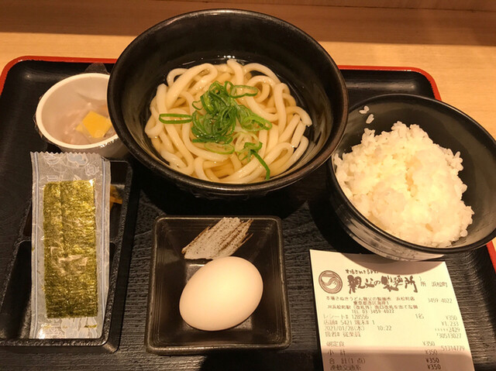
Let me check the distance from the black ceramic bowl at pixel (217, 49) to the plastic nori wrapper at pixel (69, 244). 17.2 cm.
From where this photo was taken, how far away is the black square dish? 32.0 cm.
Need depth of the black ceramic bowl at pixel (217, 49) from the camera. 36.0 cm.
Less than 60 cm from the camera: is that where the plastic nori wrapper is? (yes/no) Yes.
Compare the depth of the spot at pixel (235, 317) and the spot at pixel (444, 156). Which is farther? The spot at pixel (444, 156).
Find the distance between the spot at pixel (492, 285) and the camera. 32.4 cm.
